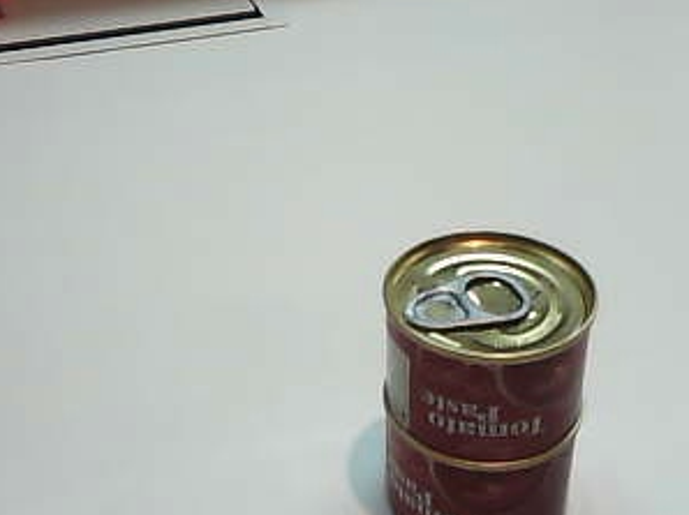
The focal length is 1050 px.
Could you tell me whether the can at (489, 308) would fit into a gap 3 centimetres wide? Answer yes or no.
No.
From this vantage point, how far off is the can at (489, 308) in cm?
Approximately 26.0 centimetres.
